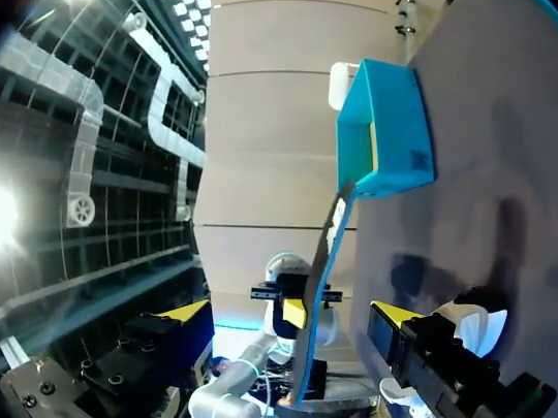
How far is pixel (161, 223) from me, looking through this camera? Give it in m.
5.215 metres.
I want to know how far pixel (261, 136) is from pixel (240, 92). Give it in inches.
~19.0 inches
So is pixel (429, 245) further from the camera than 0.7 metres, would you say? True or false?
false
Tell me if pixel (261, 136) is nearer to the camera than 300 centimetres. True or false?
true
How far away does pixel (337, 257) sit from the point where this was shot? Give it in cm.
Roughly 175.9 centimetres.
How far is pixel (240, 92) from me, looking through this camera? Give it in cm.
177.5 centimetres or so.
